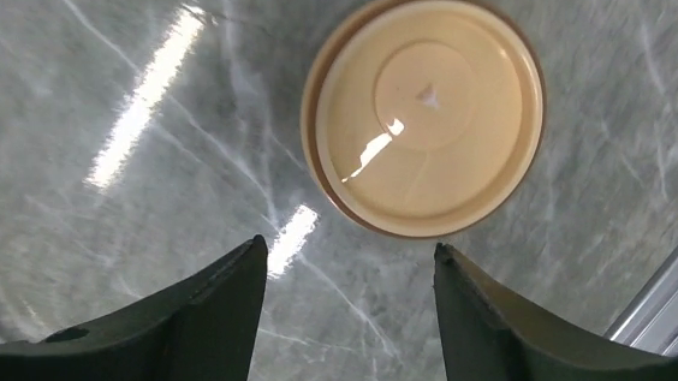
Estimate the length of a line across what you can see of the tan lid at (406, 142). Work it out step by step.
Physical span ≈ 10.7 cm
Edge pixels: (363, 224), (480, 6)
Span in the image = √((480 − 363)² + (224 − 6)²) = 247 px
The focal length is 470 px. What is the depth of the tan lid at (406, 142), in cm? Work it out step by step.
Depth = focal length × physical span ÷ span in the image = 470 × 10.7 ÷ 247 = 20.4 cm
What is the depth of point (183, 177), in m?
0.207
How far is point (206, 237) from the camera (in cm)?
21.8
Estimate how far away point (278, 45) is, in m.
0.197
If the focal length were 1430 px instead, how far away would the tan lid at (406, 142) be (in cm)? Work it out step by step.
Depth = focal length × physical span ÷ span in the image = 1430 × 10.7 ÷ 247 = 61.9 cm
